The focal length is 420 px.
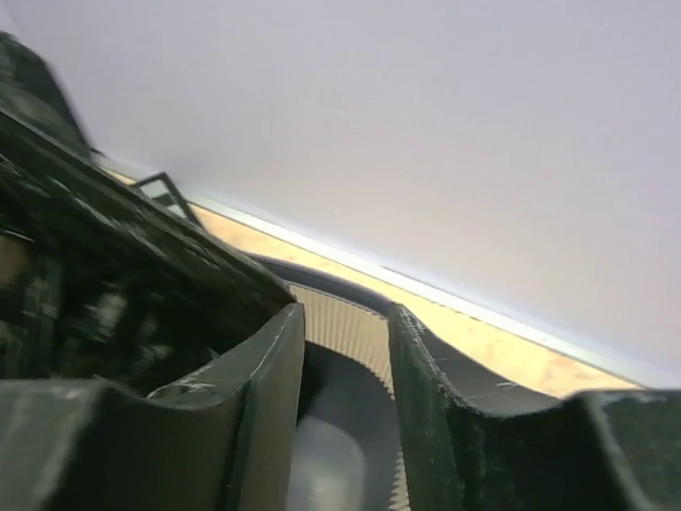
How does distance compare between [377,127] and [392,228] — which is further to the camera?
[392,228]

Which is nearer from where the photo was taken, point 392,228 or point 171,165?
point 392,228

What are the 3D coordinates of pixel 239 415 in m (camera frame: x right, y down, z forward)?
(-0.017, 0.024, 0.065)

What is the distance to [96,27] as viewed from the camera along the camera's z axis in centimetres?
58.3

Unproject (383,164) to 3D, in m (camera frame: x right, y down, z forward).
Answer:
(0.045, -0.126, 0.540)

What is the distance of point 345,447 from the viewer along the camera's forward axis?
51.4 cm

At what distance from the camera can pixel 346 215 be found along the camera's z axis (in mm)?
644

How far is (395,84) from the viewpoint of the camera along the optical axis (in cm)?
45.4

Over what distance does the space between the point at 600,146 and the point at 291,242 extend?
457 mm

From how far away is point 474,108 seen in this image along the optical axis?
435 mm

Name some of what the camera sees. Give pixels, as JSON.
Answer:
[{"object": "bag", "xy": [96, 287]}]

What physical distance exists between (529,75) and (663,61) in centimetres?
10.2

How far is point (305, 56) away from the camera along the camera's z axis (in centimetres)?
47.7

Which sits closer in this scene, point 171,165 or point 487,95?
point 487,95

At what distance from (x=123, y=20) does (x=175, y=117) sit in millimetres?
140

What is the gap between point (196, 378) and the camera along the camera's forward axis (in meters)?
0.082

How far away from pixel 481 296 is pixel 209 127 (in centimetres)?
48.9

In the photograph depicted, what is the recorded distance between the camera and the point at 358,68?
460 mm
